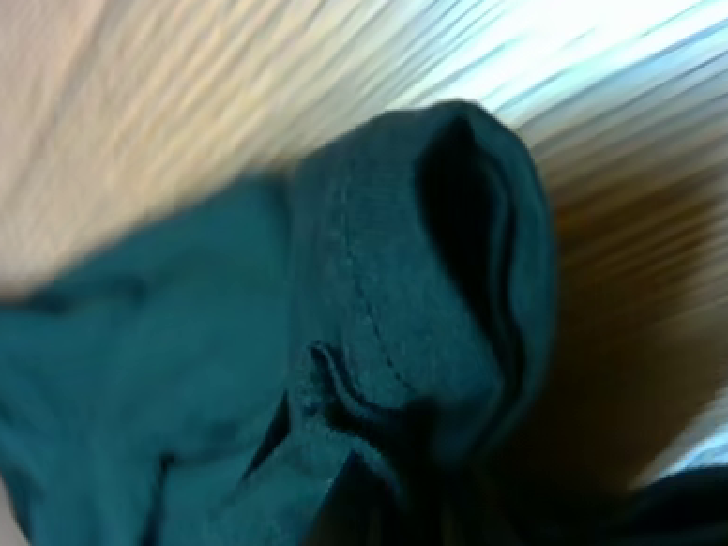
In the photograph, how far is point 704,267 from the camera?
19.1 cm

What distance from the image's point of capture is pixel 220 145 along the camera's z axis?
0.924 ft

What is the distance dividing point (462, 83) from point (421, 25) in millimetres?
26

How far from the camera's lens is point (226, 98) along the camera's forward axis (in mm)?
271

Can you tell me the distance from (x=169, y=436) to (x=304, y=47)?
0.763 ft

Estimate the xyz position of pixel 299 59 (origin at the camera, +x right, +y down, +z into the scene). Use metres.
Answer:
(-0.026, -0.086, 0.245)

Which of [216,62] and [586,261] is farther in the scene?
[216,62]

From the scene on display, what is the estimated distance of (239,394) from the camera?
1.051 ft

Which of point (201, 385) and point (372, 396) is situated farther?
point (201, 385)

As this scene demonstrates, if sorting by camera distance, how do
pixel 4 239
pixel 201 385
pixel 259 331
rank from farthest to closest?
pixel 4 239 → pixel 201 385 → pixel 259 331

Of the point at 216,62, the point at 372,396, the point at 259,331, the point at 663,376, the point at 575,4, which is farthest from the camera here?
the point at 259,331

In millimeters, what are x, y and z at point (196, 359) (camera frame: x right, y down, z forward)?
(-87, 45, 328)

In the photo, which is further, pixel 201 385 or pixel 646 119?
pixel 201 385

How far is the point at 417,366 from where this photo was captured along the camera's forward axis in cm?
9.6

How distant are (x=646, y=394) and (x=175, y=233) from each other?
0.23m

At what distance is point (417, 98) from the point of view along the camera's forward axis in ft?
0.73

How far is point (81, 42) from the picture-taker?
1.004 feet

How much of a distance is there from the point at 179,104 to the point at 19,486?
1.197 feet

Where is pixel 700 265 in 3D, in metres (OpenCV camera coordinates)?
(0.111, -0.002, 0.192)

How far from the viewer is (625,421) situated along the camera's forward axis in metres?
0.22

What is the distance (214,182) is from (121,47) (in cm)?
7.9

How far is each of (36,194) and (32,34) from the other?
9.2cm

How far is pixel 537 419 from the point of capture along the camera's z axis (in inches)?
9.60
